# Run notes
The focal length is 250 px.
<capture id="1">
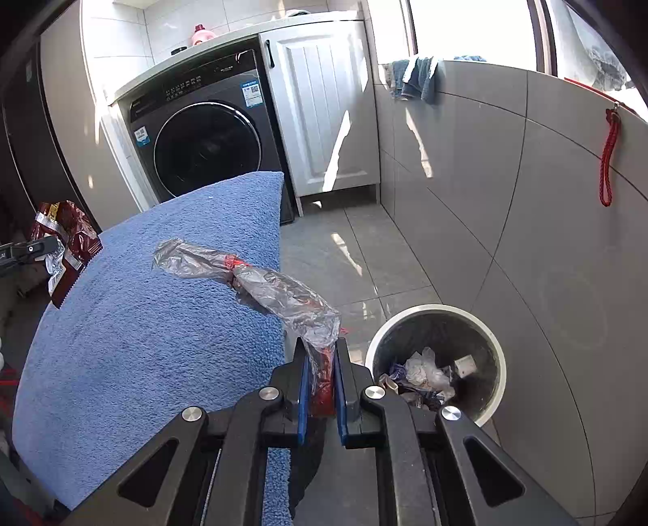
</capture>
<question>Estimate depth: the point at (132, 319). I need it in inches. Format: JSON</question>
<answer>{"answer_in": 9.4}</answer>
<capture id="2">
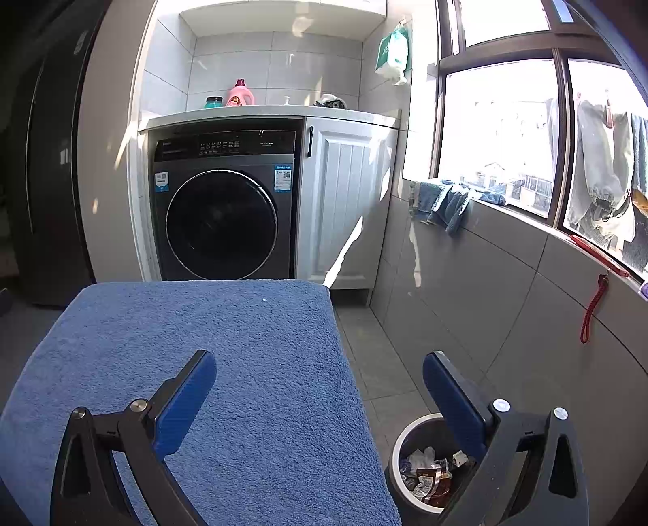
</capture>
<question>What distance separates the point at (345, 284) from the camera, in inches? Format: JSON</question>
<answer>{"answer_in": 48.0}</answer>
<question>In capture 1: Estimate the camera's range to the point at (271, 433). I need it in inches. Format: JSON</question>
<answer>{"answer_in": 2.5}</answer>
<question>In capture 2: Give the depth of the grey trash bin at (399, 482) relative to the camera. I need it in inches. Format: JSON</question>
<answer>{"answer_in": 12.7}</answer>
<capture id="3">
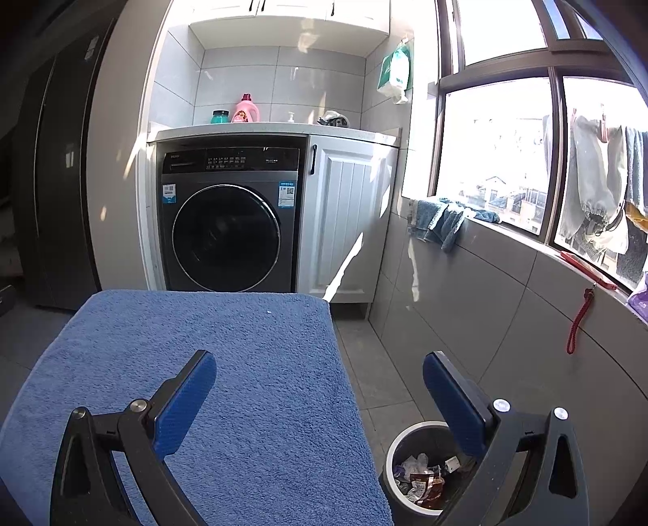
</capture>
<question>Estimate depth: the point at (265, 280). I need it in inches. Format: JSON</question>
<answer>{"answer_in": 42.5}</answer>
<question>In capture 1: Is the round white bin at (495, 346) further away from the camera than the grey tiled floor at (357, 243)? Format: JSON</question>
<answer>{"answer": false}</answer>
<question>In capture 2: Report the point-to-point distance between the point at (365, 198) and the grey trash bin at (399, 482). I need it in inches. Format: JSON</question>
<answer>{"answer_in": 39.3}</answer>
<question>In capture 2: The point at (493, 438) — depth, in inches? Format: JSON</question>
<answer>{"answer_in": 1.9}</answer>
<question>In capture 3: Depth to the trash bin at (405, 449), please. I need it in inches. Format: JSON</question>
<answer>{"answer_in": 18.6}</answer>
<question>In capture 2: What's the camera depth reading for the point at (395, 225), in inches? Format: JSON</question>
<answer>{"answer_in": 40.0}</answer>
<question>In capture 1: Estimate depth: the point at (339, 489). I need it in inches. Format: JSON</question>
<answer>{"answer_in": 16.8}</answer>
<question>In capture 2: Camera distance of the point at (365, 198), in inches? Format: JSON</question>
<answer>{"answer_in": 40.1}</answer>
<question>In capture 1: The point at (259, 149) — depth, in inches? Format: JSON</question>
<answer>{"answer_in": 33.8}</answer>
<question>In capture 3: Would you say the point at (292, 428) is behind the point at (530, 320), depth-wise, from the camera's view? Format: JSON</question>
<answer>{"answer": false}</answer>
